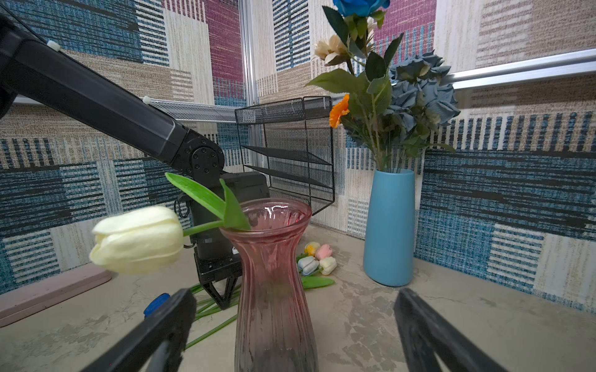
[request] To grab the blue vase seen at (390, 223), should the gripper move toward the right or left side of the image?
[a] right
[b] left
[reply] [a]
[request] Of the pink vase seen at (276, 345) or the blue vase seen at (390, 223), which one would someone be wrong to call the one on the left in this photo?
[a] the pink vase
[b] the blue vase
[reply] [b]
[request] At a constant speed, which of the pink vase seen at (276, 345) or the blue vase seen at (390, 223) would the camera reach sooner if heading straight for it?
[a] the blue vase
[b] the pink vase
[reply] [b]
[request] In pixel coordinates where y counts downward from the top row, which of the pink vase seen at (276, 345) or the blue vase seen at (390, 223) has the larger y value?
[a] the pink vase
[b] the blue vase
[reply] [a]
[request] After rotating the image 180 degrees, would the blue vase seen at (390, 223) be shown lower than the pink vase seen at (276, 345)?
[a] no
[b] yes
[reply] [b]
